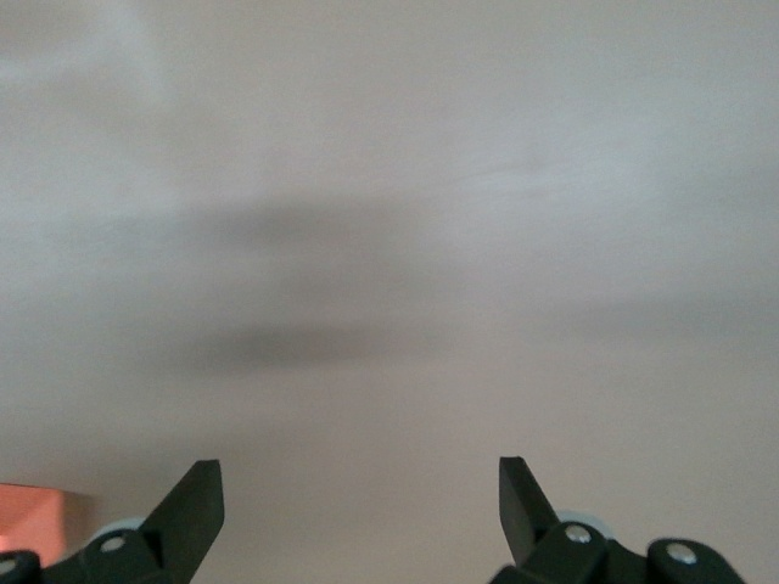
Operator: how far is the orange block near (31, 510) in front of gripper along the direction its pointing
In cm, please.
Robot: 21.7 centimetres.
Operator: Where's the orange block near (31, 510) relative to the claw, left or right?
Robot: Left.
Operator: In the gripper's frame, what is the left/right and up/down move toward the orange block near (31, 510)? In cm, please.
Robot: Left: 29.2 centimetres, then down: 14.8 centimetres.
